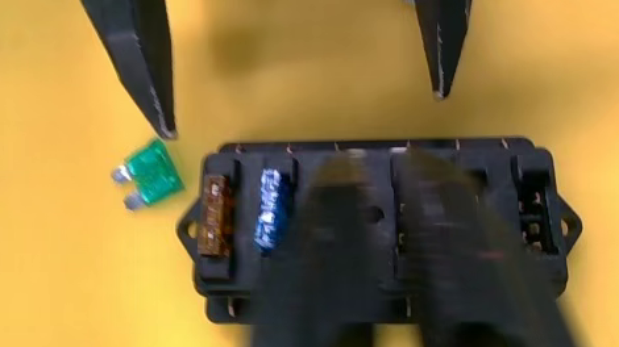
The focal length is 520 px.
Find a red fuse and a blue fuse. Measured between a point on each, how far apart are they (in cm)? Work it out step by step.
Red fuse: pixel (216, 222), depth ≈ 12.9 cm
Blue fuse: pixel (274, 208), depth ≈ 12.8 cm
Offset in the image plane ≈ 1.5 cm
Depth offset = 12.9 - 12.8 = 0.1 cm
Distance = √(offset in the image plane² + depth offset²) = √(1.5² + 0.1²) = 1.5 cm
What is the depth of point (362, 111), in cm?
16.5
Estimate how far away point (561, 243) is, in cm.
12.1
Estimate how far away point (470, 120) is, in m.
0.160
